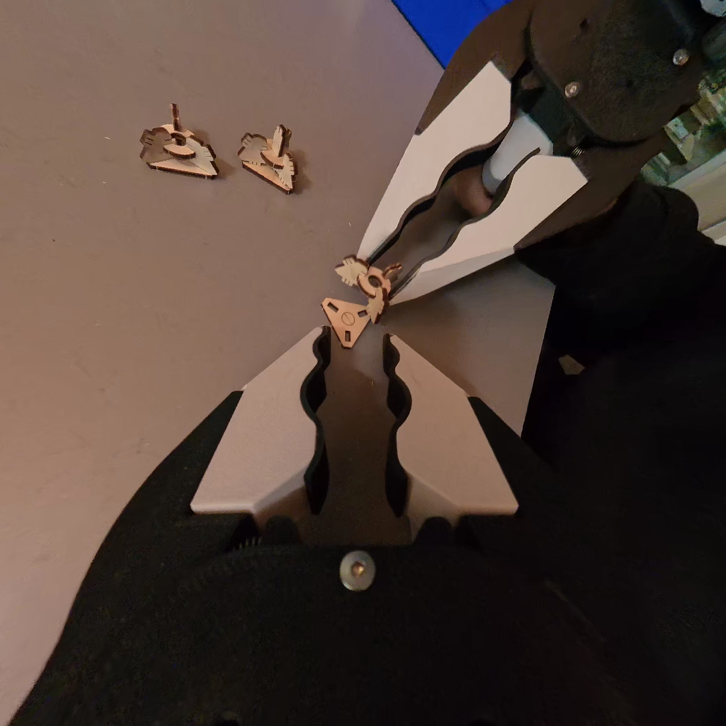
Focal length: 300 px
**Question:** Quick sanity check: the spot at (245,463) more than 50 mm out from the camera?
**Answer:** Yes.

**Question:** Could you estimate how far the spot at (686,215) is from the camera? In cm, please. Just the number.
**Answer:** 22

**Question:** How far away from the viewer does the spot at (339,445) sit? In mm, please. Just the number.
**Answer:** 146

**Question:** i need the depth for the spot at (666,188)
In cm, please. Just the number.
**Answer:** 22

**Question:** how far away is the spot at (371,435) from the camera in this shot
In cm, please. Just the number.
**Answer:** 15

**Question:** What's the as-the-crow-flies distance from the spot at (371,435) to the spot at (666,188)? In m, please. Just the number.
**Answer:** 0.28

